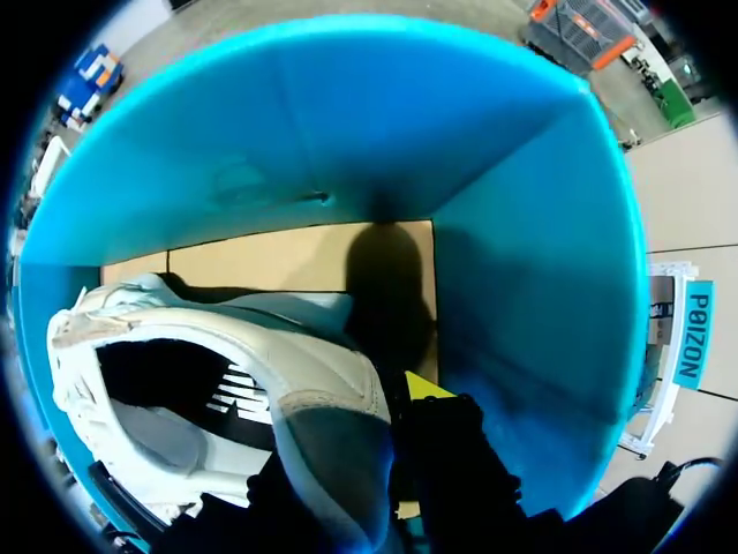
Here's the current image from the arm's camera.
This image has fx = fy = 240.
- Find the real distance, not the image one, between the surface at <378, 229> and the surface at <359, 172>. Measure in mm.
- 75 millimeters.
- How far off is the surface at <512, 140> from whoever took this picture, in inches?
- 2.2 inches.
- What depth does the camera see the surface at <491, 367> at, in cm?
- 9.5 centimeters.
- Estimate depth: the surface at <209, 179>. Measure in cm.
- 6.4 centimeters.
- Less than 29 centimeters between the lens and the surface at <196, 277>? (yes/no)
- Yes.
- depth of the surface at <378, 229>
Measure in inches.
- 6.2 inches.
